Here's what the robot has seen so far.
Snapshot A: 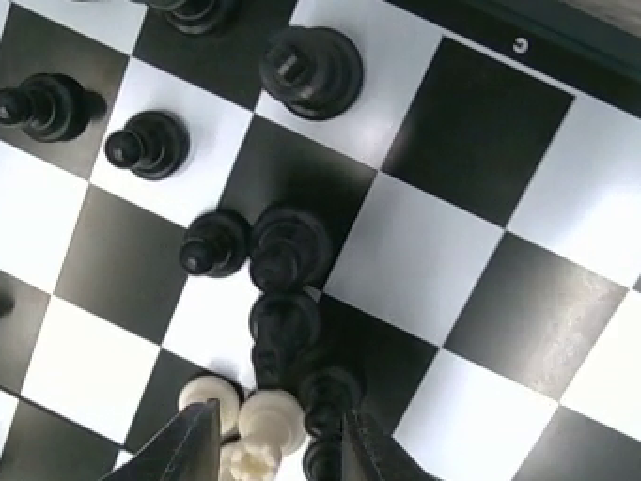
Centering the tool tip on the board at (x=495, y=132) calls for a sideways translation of 5 centimeters to the right.
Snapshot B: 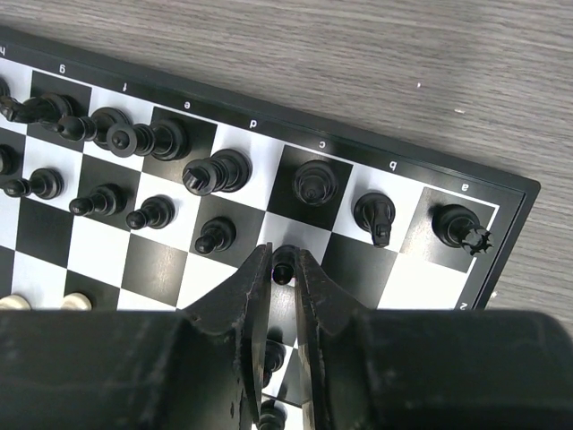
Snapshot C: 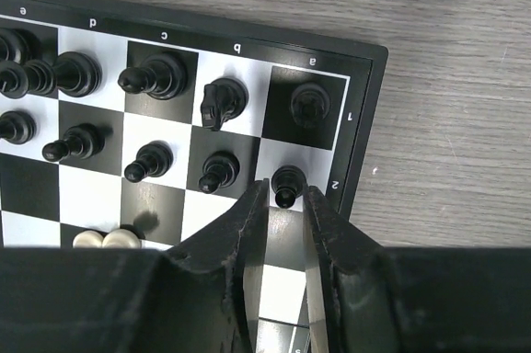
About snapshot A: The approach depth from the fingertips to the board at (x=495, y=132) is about 5 centimeters.
